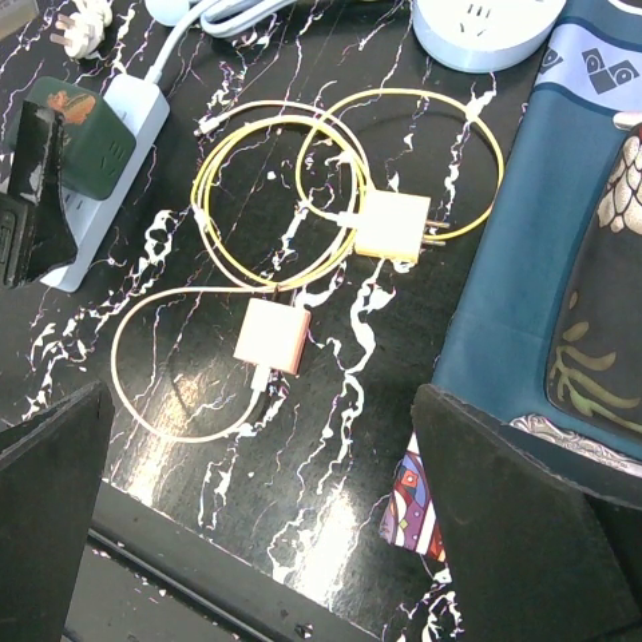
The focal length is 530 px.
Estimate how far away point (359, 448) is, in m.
0.347
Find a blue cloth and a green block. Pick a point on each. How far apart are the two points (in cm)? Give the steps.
Blue cloth: pixel (611, 59), depth ≈ 35.3 cm
Green block: pixel (99, 143), depth ≈ 35.1 cm
Difference across the image ≈ 35.3 cm
Depth difference = 35.3 − 35.1 = 0.2 cm
Total distance = √(difference across the image² + depth difference²) = √(35.3² + 0.2²) = 35.3 cm
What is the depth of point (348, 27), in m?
0.404
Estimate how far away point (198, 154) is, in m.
0.411
